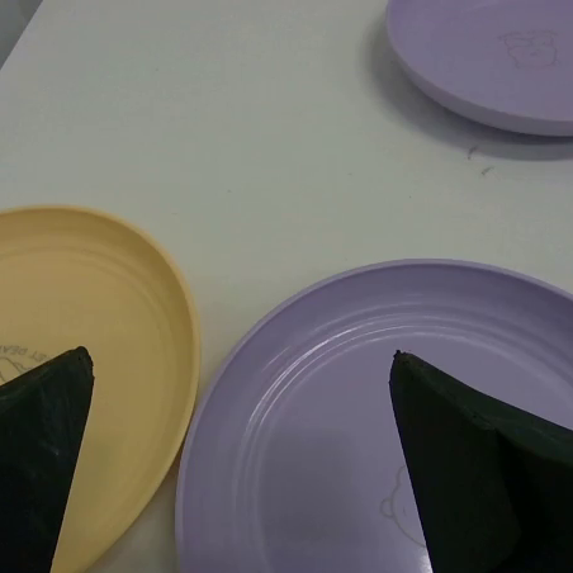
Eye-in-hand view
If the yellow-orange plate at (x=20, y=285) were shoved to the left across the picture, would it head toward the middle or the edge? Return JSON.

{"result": "the edge"}

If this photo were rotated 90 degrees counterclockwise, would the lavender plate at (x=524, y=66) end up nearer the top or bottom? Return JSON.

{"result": "top"}

